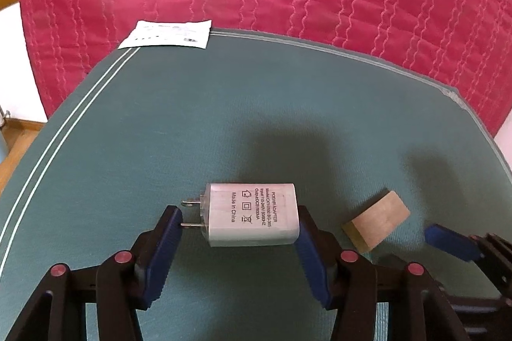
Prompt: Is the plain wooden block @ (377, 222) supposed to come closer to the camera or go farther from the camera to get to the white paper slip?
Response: farther

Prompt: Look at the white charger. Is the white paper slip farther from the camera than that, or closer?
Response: farther

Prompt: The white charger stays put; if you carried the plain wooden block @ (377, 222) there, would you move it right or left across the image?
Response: left

